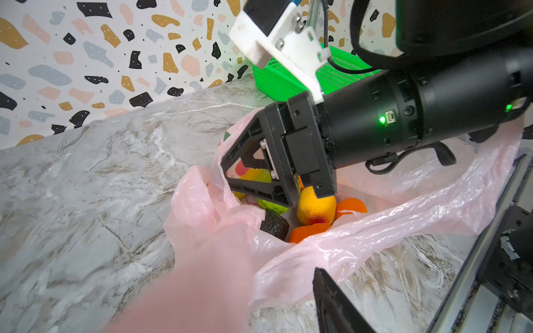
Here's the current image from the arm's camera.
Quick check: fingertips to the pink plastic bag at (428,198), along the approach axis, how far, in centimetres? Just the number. 7.8
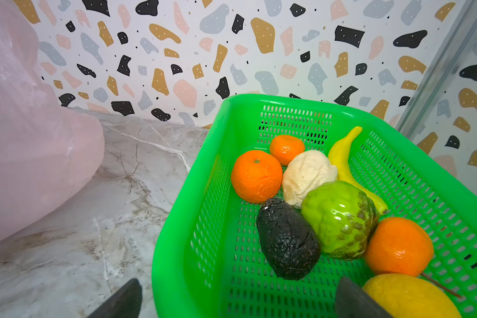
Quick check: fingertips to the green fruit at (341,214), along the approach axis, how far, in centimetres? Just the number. 9.3
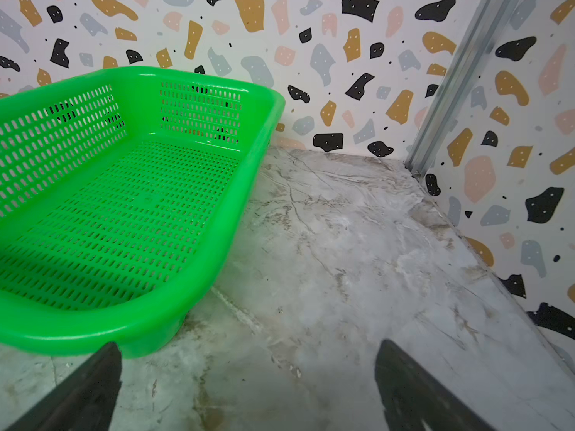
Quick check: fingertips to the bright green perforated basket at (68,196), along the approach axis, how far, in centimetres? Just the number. 21.4
